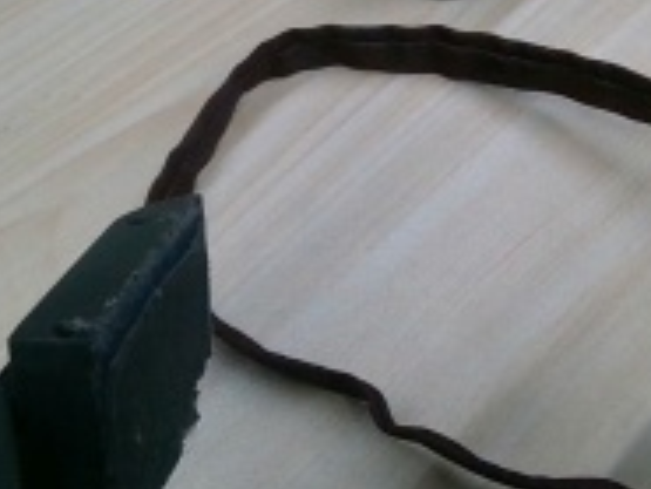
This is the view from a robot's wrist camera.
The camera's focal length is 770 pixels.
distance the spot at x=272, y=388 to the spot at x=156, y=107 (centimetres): 8.6
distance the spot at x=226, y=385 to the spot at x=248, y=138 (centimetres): 6.6
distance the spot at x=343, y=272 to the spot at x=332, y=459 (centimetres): 4.2
